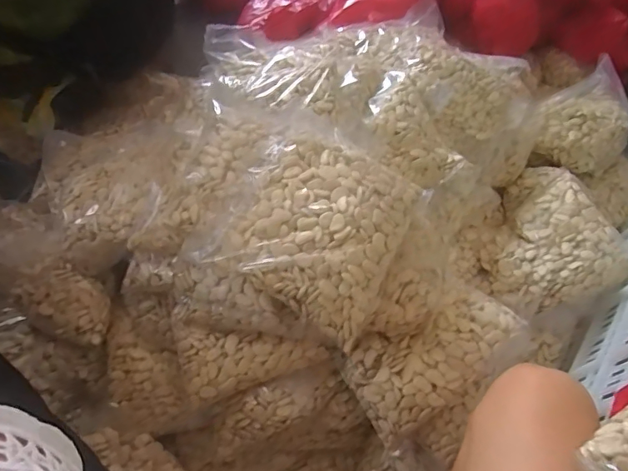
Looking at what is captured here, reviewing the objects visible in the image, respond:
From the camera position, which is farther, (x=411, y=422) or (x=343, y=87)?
(x=343, y=87)

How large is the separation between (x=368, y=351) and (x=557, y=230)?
1.182 ft

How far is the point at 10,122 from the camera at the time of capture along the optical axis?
906 mm

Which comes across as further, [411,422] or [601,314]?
[601,314]

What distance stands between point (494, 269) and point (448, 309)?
16.0 centimetres

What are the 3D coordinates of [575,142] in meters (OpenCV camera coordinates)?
(0.461, -0.163, 0.840)

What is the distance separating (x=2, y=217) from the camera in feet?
2.679

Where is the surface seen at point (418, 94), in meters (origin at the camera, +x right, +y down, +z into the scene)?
(0.160, -0.217, 0.732)

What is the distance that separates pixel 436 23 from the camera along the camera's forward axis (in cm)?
92.2

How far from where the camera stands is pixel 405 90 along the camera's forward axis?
2.360ft

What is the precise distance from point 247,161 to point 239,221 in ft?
0.277

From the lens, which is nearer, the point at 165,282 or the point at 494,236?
the point at 165,282

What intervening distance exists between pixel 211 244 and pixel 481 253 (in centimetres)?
43.0

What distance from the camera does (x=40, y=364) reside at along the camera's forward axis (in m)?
0.660

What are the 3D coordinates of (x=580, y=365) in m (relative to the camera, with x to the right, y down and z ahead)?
(0.371, 0.181, 0.664)

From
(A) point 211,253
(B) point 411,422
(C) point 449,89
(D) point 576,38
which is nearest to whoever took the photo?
(A) point 211,253

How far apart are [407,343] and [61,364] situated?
0.469 metres

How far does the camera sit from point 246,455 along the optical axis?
2.122 ft

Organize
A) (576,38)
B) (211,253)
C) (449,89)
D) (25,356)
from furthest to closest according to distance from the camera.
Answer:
(576,38) → (449,89) → (25,356) → (211,253)

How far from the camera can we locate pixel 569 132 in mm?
844

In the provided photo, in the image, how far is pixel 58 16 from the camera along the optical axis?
27.21 inches

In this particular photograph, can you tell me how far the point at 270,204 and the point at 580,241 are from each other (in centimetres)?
47.2

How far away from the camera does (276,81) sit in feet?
2.231
